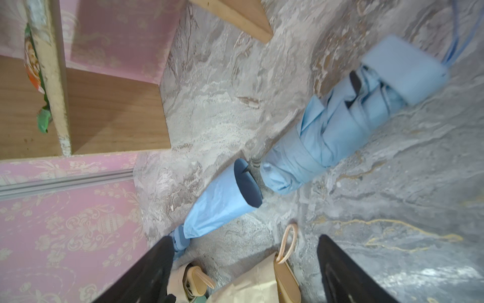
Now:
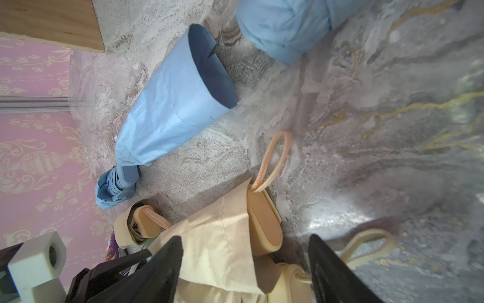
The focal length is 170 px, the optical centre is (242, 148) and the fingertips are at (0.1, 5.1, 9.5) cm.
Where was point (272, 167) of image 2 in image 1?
[288, 246]
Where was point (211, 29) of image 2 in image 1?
[245, 155]
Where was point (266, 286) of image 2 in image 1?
out of view
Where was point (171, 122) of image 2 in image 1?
[222, 213]
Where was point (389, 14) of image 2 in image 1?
[334, 174]
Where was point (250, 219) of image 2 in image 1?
[277, 284]
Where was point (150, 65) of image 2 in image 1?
[204, 164]
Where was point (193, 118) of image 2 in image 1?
[236, 212]
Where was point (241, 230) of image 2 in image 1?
[272, 293]
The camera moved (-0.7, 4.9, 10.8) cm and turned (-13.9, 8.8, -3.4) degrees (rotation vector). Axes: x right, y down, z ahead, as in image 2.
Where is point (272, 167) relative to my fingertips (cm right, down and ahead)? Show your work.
Same point in image 1: (288, 246)
Lens distortion: small, but non-square pixels can throw off triangulation
Estimated depth ≈ 14.7 cm
Right of the camera ≈ 2.7 cm
Down from the camera ≈ 1.5 cm
From the fingertips = (right, down, depth) − fingertips = (2.7, 1.5, 14.7) − (0.1, 5.1, 9.5) = (2.6, -3.6, 5.2) cm
Between the fingers? no
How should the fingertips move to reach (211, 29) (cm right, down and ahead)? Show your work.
Same point in image 1: (245, 155)
Lens distortion: small, but non-square pixels can throw off triangulation
Estimated depth ≈ 16.0 cm
Right of the camera ≈ -2.9 cm
Down from the camera ≈ -10.5 cm
From the fingertips = (right, down, depth) − fingertips = (-2.9, -10.5, 16.0) − (0.1, 5.1, 9.5) = (-3.0, -15.6, 6.5) cm
Between the fingers? no
